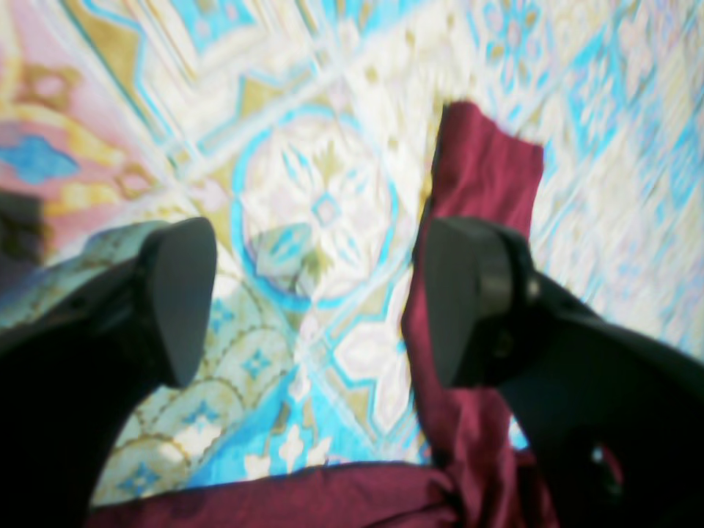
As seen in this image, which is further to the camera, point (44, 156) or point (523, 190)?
point (523, 190)

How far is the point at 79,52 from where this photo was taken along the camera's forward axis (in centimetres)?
11.4

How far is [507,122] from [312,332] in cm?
18.1

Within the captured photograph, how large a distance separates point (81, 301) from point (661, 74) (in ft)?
1.728

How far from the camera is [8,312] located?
110mm

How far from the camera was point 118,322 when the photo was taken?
7.1cm

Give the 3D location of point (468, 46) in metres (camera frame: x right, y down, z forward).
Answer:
(0.064, -0.119, 0.222)

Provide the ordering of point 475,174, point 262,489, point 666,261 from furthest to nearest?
point 666,261, point 475,174, point 262,489

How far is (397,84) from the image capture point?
19.3 centimetres

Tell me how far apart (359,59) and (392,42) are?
0.023m

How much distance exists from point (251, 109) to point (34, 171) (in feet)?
0.242

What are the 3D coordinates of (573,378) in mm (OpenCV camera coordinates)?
(39, 20, 71)

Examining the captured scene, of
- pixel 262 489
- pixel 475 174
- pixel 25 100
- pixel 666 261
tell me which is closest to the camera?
pixel 25 100

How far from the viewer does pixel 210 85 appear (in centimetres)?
13.9

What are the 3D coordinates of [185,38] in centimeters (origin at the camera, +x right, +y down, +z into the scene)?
(-5.7, -7.6, 13.2)

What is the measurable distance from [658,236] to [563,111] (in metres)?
0.255

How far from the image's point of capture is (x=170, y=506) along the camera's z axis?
14.3 cm

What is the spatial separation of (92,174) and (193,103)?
41 mm

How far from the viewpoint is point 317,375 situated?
0.594ft

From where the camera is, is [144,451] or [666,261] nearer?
[144,451]

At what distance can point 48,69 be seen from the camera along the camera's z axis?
110mm

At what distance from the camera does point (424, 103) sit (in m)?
0.206
